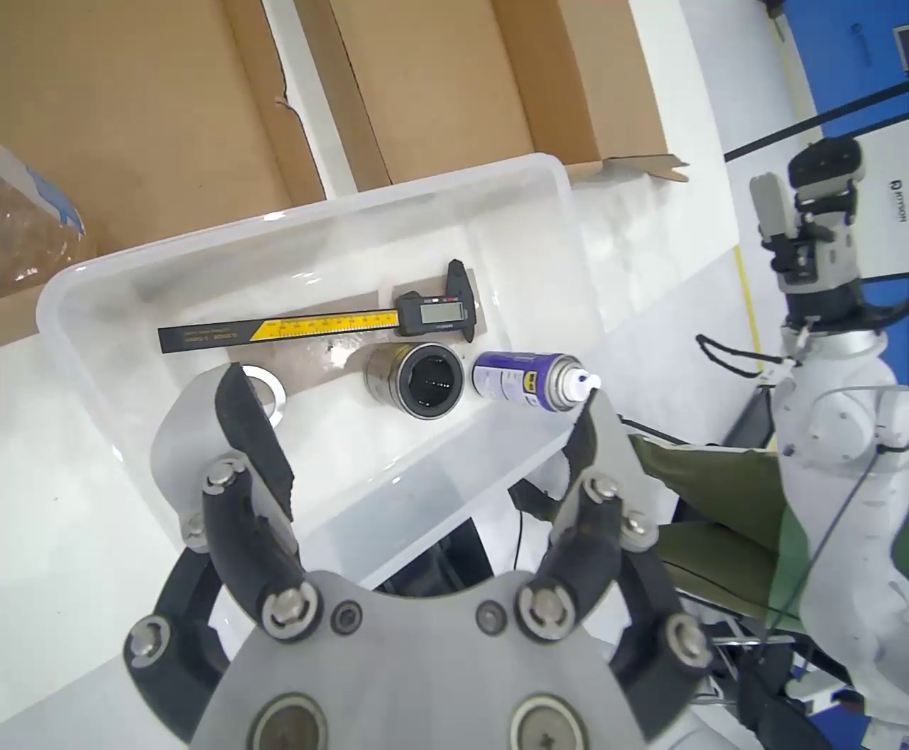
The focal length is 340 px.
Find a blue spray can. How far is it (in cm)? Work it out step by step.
Pixel: (522, 380)
Opposite edges: (534, 407), (536, 354)
Span in the image = sqrt((536 - 534)^2 + (407 - 354)^2) = 53 px
Real span ≈ 4.0 cm
Depth = focal length * real span / span in the image = 340 * 4.0 / 53 = 25.7 cm
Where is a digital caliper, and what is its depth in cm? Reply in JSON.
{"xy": [319, 323], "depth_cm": 24.8}
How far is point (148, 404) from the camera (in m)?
0.210
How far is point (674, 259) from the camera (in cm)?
47.6
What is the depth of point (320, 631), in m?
0.056
